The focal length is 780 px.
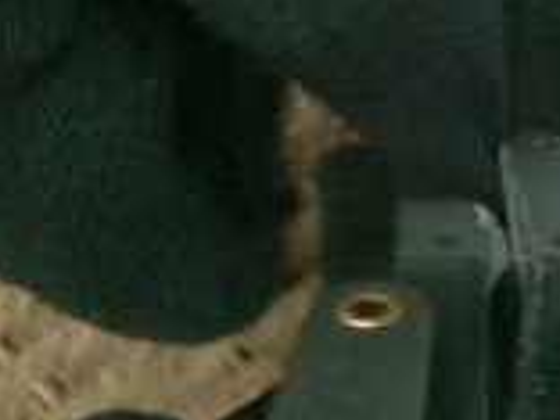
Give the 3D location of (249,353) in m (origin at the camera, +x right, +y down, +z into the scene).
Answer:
(-0.005, 0.026, 0.146)

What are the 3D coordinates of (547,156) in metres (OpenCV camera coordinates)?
(0.036, -0.007, 0.100)

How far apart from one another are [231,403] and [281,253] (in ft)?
0.114

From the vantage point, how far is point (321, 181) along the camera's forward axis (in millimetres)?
131

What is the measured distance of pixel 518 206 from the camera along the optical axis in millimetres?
87

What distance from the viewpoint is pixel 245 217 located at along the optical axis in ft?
0.416

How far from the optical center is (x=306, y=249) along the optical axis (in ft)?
0.445

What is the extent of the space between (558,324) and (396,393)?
2.5cm

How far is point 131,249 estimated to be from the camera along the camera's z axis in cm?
11.7

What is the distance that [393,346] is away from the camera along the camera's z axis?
6.8cm

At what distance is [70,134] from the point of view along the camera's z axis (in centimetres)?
10.7

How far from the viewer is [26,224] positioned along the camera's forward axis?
0.371 ft

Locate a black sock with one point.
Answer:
(181,44)

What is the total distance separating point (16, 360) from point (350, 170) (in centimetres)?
7.4
